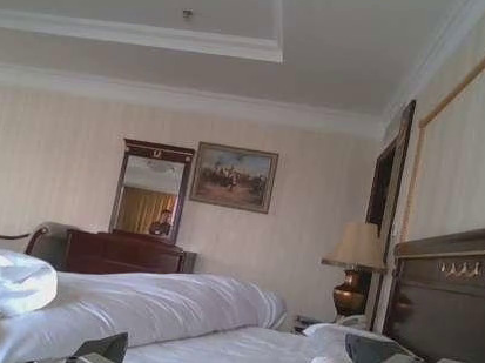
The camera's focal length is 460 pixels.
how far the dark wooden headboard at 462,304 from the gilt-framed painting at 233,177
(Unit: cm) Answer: approx. 313.9 cm
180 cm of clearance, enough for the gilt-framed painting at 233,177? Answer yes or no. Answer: yes
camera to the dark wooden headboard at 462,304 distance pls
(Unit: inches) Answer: approx. 64.0 in
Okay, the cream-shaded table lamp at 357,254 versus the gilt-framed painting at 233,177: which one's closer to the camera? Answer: the cream-shaded table lamp
